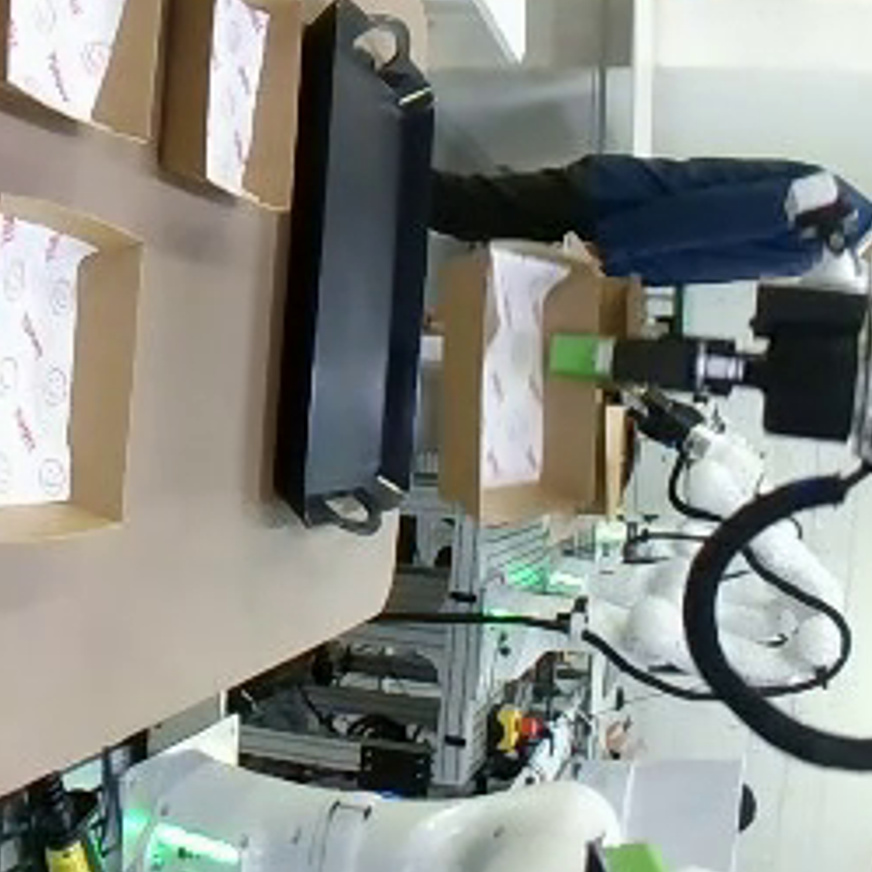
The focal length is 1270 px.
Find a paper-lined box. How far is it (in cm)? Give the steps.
Location: (36, 320)
Edge pixels: (22, 540), (44, 201)
Span in the image = sqrt((44 - 22)^2 + (540 - 201)^2) = 340 px
Actual span ≈ 15.9 cm
Distance from the camera = focal length * actual span / span in the image = 1270 * 15.9 / 340 = 59.4 cm
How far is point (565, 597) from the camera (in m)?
3.061
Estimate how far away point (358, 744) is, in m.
2.773
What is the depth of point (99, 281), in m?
0.622
